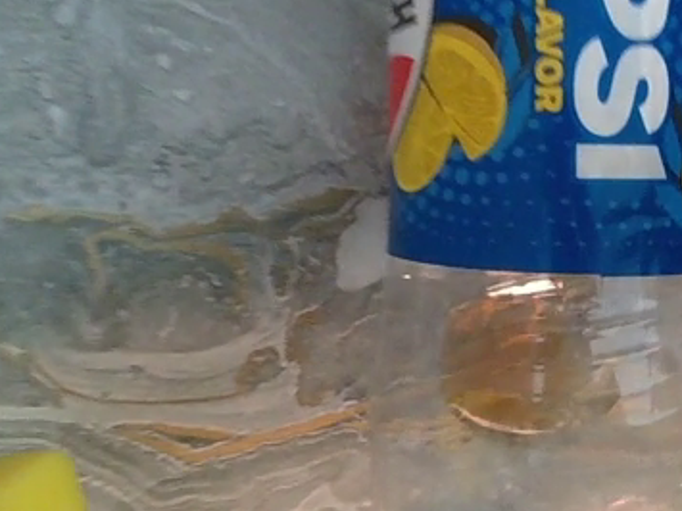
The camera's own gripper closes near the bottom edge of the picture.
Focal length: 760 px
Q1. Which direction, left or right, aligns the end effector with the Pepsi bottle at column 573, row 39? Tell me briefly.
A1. Should be right.

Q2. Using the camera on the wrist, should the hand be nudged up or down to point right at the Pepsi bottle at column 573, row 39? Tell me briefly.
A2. Needs to go up.

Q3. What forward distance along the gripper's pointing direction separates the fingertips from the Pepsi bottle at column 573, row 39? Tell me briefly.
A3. The Pepsi bottle at column 573, row 39 is 0.025 metres ahead.

